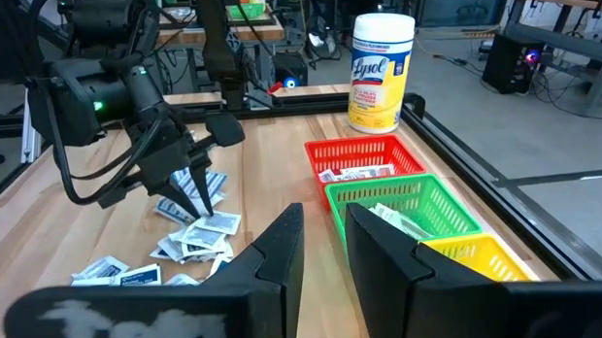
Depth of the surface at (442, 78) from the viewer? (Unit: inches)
141.0 in
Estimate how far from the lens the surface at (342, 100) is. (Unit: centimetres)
76.3 cm
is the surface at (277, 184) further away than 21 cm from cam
Yes
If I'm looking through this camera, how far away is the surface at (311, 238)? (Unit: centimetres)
40.7 cm
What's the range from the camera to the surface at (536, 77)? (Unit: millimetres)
3234 mm
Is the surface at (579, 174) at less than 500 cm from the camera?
Yes
